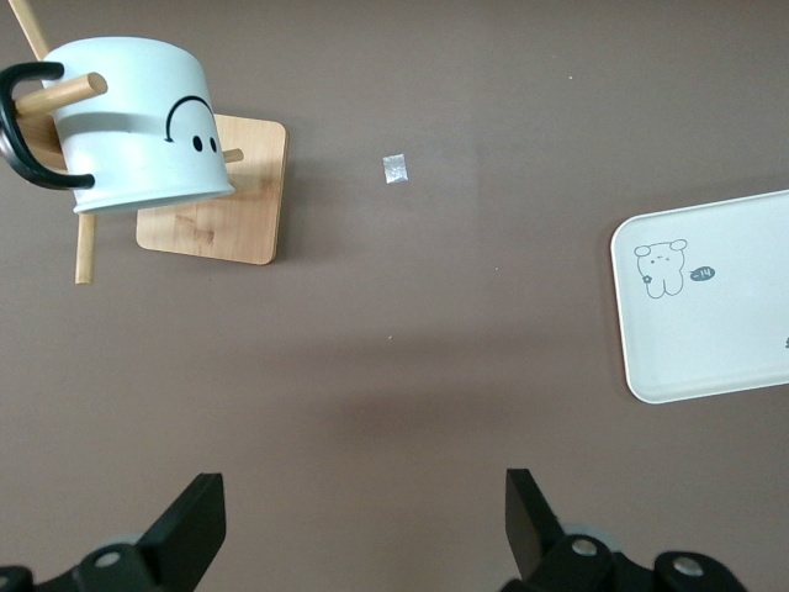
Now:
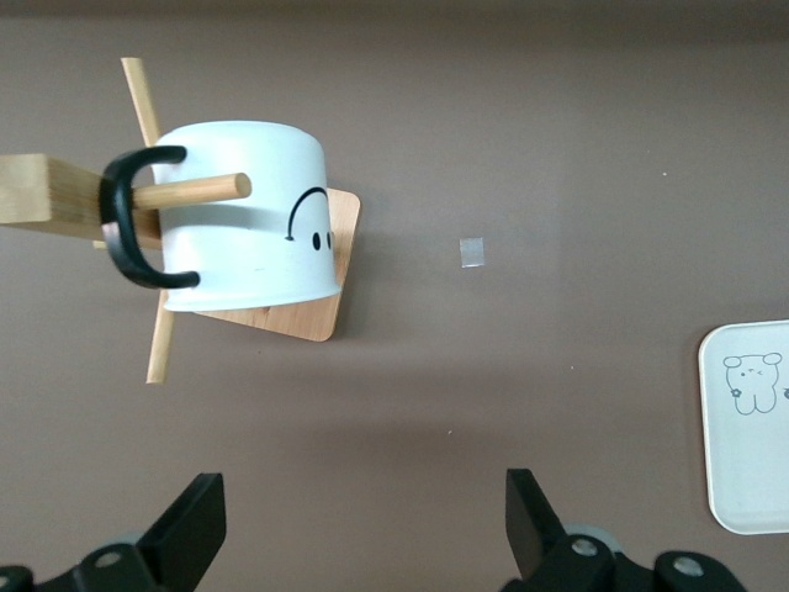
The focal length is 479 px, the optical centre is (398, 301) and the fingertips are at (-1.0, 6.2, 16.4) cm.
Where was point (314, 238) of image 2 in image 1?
[195, 140]
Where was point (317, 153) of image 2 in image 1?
[191, 65]
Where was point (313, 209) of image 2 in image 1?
[191, 115]
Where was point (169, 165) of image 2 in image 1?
[52, 81]
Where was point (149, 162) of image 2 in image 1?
[27, 76]
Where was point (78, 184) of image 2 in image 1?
out of view
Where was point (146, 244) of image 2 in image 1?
[46, 156]
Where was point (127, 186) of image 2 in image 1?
[8, 97]
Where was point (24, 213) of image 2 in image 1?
out of view
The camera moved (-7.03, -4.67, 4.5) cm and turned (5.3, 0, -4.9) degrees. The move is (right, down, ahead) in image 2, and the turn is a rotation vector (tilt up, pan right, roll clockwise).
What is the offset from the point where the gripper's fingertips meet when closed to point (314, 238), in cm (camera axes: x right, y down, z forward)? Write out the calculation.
Match in image 1: (195, 140)
Lens distortion: small
Without the rotation = (195, 140) rotated by (-5.3, 0, 4.9) degrees = (213, 172)
Disparity in x = 213 − 314 = -101 px
Pixels from centre = 213 − 398 = -185 px
Depth = (focal length × move right − pixels from centre × move ahead) ÷ disparity = (479 × (-7.03) − (-185) × 4.5) ÷ (-101) = (-3367.37 − (-832.5)) ÷ (-101) = -2534.87 ÷ (-101) = 25.1 cm
Right of the camera = (x − centre x) × depth ÷ focal length = (314 − 398) × 25.1 ÷ 479 = -4.4 cm
Down from the camera = (y − centre y) × depth ÷ focal length = (238 − 301) × 25.1 ÷ 479 = -3.3 cm
From the fingertips = (right, down, depth) − fingertips = (-4.4, -3.3, 25.1) − (-1.0, 6.2, 16.4) = (-3.4, -9.5, 8.7) cm
Would the fingertips close on that exact spot? no
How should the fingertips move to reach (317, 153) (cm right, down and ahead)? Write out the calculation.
Match in image 1: (191, 65)
Lens distortion: small
Without the rotation = (191, 65) rotated by (-5.3, 0, 4.9) degrees = (218, 102)
Disparity in x = 218 − 317 = -99 px
Pixels from centre = 218 − 398 = -180 px
Depth = (focal length × move right − pixels from centre × move ahead) ÷ disparity = (479 × (-7.03) − (-180) × 4.5) ÷ (-99) = (-3367.37 − (-810)) ÷ (-99) = -2557.37 ÷ (-99) = 25.8 cm
Right of the camera = (x − centre x) × depth ÷ focal length = (317 − 398) × 25.8 ÷ 479 = -4.4 cm
Down from the camera = (y − centre y) × depth ÷ focal length = (153 − 301) × 25.8 ÷ 479 = -8.0 cm
From the fingertips = (right, down, depth) − fingertips = (-4.4, -8.0, 25.8) − (-1.0, 6.2, 16.4) = (-3.4, -14.2, 9.4) cm
Would the fingertips close on that exact spot? no
